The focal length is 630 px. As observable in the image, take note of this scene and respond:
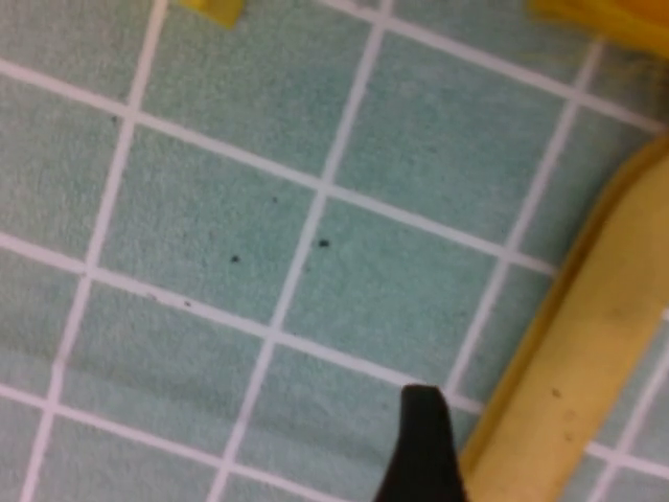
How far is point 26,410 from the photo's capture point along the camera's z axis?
169mm

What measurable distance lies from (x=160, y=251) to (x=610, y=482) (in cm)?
13.5

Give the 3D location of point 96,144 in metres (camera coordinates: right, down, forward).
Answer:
(-0.056, -0.029, 0.152)

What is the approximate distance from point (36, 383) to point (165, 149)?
7.1 centimetres

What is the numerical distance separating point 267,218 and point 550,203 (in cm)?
7.0

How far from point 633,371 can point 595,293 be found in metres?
0.037

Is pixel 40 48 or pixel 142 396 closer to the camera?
pixel 40 48

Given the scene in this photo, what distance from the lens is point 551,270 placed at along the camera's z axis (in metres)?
0.160

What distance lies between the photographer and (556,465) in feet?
0.496

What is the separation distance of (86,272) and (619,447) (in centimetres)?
14.7

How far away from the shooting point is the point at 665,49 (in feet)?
0.477

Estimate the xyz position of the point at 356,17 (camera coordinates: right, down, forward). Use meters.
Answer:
(0.006, -0.057, 0.148)

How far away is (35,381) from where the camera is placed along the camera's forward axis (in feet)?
0.547

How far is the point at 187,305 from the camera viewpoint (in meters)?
0.161

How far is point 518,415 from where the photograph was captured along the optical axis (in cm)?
15.0

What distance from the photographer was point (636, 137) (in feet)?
0.502

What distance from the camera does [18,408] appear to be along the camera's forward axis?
0.169 m

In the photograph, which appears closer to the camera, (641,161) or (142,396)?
(641,161)

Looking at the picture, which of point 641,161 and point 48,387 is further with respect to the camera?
point 48,387

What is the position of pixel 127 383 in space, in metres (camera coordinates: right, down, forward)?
(-0.054, 0.031, 0.167)

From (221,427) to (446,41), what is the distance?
0.113m
